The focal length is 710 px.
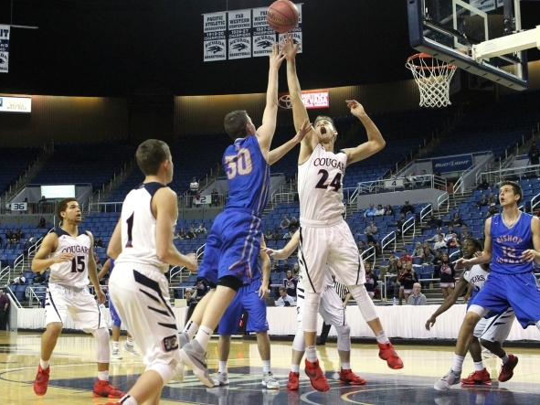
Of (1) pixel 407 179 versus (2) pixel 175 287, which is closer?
(2) pixel 175 287

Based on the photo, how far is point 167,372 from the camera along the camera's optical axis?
4863 millimetres

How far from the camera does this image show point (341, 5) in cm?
3017

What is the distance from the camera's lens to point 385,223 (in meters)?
25.9

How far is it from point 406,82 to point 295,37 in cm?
1459

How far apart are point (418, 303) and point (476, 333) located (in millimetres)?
8800

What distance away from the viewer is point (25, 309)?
25.0 m

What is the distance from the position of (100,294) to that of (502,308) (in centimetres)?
463

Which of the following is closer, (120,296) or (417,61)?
(120,296)

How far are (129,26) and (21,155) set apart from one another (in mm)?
11147

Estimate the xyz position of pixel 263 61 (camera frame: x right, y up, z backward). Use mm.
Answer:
(-311, 6832, -34656)

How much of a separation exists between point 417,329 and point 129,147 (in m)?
26.2

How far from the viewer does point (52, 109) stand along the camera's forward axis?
136ft

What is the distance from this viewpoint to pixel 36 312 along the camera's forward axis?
24682mm

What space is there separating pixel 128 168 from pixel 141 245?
34.0m

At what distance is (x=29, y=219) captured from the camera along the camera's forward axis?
1353 inches

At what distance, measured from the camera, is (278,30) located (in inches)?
300

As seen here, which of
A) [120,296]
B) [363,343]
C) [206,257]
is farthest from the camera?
[363,343]

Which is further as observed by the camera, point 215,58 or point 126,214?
point 215,58

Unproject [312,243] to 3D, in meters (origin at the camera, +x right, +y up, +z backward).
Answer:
(0.44, -0.42, -7.25)

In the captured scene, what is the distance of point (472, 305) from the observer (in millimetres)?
7912

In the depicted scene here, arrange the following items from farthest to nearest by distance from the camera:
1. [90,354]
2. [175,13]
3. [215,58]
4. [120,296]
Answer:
[175,13], [215,58], [90,354], [120,296]

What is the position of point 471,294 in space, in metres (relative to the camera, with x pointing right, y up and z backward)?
(3.28, -1.51, -11.65)
